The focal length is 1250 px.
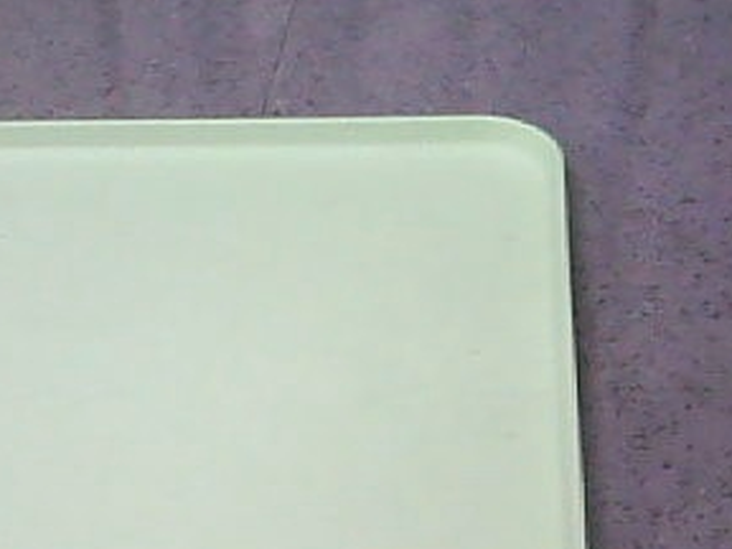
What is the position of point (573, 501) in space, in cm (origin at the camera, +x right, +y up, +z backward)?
(5.8, -6.3, -34.7)

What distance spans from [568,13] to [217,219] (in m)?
0.231

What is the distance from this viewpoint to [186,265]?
0.457 m

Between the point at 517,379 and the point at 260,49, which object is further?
the point at 260,49

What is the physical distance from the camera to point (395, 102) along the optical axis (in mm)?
554

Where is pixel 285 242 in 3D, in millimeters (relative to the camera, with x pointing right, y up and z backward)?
(-30, 12, -467)

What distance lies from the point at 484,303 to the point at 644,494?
0.097 m

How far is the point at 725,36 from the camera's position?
0.581 m

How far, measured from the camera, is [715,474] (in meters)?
0.365

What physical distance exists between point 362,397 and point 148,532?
8.1 centimetres

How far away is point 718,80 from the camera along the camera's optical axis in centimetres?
55.1

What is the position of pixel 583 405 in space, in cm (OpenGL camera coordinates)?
(6.8, -4.1, -39.2)

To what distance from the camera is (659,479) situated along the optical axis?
1.200 ft

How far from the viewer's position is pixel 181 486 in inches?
14.69

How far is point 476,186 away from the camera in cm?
49.0

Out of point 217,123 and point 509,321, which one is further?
point 217,123

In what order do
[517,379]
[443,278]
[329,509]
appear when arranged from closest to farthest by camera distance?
[329,509] → [517,379] → [443,278]

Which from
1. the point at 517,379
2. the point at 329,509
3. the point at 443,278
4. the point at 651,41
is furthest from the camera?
the point at 651,41

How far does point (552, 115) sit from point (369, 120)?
3.22 inches

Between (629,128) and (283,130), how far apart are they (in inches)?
5.66

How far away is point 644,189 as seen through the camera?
1.594 feet

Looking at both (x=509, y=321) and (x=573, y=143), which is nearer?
(x=509, y=321)

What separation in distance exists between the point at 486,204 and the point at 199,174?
0.389 feet
